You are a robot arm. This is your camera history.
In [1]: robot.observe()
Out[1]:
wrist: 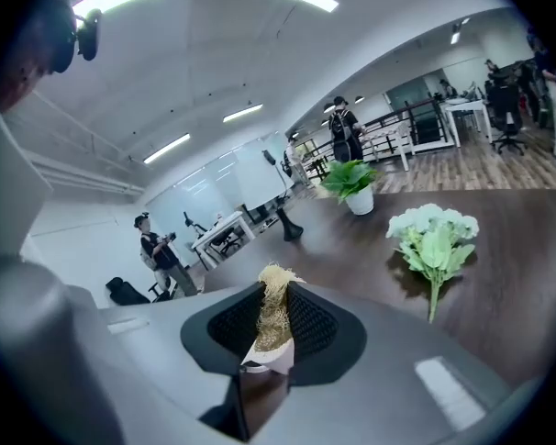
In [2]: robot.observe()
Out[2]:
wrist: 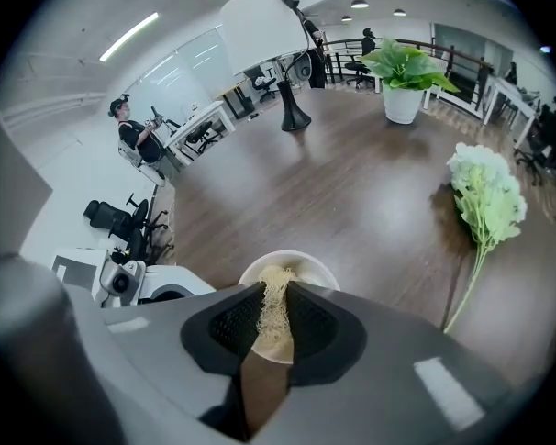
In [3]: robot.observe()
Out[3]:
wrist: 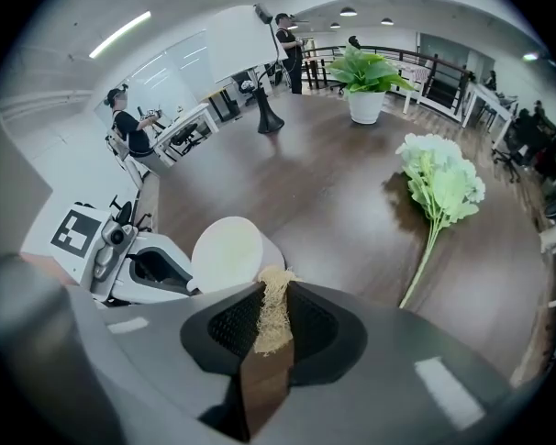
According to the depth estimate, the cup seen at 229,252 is 0.12 meters from the camera.
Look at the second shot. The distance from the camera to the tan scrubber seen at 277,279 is 0.11 meters.
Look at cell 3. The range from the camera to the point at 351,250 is 0.18 meters.
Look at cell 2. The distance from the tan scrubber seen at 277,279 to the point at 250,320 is 0.04 meters.
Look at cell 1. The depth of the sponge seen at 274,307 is 0.10 meters.
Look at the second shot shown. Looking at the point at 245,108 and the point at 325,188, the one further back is the point at 245,108.
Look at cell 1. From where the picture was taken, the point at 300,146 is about 4.39 meters away.
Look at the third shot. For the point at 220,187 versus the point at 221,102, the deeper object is the point at 221,102.
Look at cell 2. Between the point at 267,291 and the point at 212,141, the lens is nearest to the point at 267,291.
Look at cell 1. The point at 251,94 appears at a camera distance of 3.14 meters.
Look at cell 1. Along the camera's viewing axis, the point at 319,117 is 3.73 meters out.
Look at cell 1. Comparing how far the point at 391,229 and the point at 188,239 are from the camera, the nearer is the point at 391,229.
